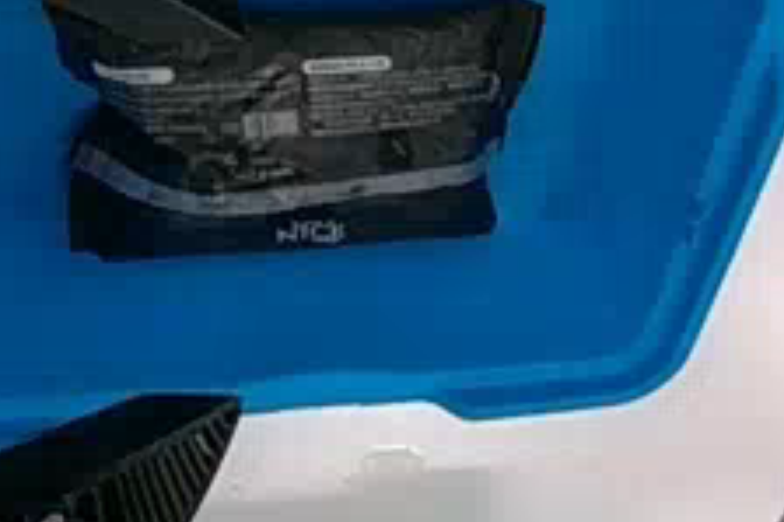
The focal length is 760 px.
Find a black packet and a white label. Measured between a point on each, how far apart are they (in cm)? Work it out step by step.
Black packet: pixel (306, 138), depth ≈ 21.4 cm
White label: pixel (330, 64), depth ≈ 20.7 cm
Gap across the image ≈ 2.1 cm
Depth gap = 21.4 - 20.7 = 0.7 cm
Distance = sqrt(gap across the image^2 + depth gap^2) = sqrt(2.1^2 + 0.7^2) = 2.2 cm
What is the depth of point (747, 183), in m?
0.213
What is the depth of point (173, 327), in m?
0.232
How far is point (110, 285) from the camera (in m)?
0.240
